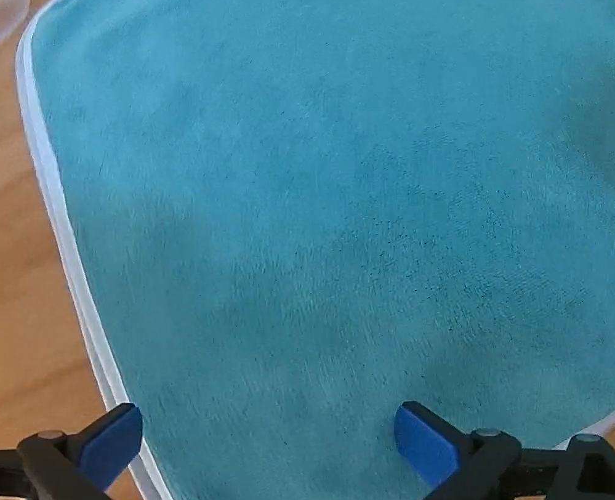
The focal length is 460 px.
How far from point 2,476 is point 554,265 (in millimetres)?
204

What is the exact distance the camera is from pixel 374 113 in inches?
7.86

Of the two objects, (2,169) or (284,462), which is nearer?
(284,462)

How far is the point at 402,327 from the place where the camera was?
0.172 metres

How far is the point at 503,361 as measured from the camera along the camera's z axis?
0.546ft

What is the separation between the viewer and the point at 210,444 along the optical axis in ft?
0.522

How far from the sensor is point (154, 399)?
0.165 m

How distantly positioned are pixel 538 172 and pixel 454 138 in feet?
0.139

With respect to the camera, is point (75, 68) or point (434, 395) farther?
point (75, 68)

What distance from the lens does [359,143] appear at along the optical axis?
0.195 metres

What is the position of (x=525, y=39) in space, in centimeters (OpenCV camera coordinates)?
(12.0, -11.7, 21.5)

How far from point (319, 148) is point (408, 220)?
48 mm

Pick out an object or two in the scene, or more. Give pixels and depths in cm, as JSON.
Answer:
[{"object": "teal towel", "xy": [362, 152], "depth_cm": 19.4}]

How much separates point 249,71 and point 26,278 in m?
0.142

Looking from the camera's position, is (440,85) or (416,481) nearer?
(416,481)

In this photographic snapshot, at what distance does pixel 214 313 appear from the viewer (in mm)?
174

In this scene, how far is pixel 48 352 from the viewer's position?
172 millimetres

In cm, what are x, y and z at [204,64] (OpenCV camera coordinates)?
(-4.9, -9.2, 21.1)
